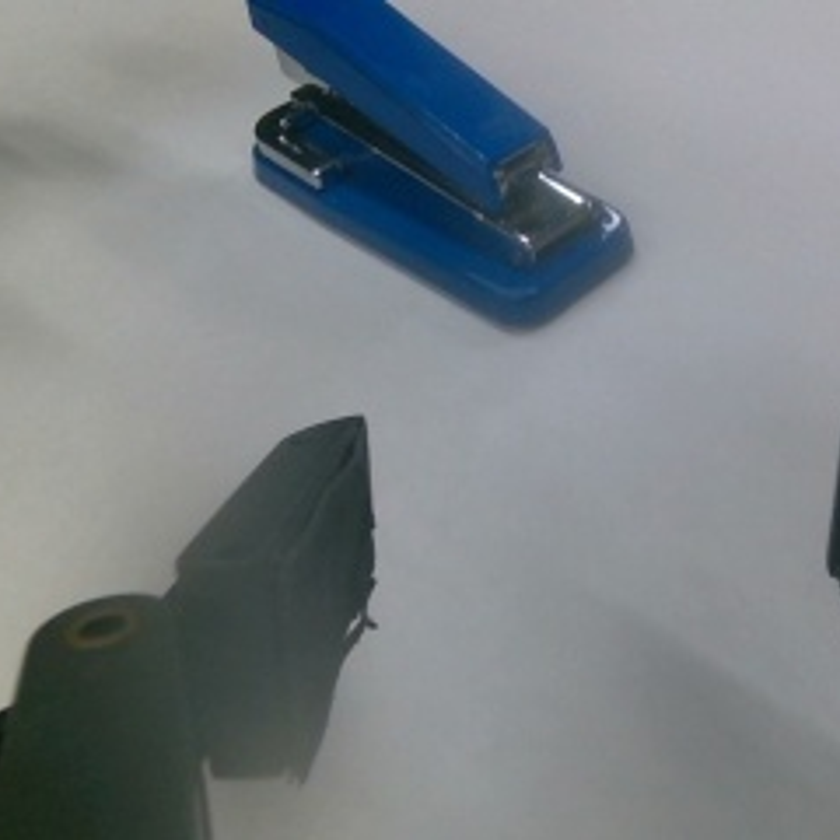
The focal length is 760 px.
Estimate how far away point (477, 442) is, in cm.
17.7
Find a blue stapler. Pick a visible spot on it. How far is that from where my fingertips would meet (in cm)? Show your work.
Where the fingertips would meet: pixel (594, 463), depth ≈ 11.2 cm
Blue stapler: pixel (397, 148), depth ≈ 21.7 cm
Ahead = object depth − fingertip depth = 21.7 − 11.2 = 10.5 cm
Right of the fingertips ≈ -4.8 cm
Down from the fingertips ≈ -8.4 cm
Straight-line distance = √(ahead² + right² + down²) = √(10.5² + (-4.8)² + (-8.4)²) = 14.3 cm
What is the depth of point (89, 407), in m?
0.193
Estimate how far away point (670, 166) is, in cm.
24.5
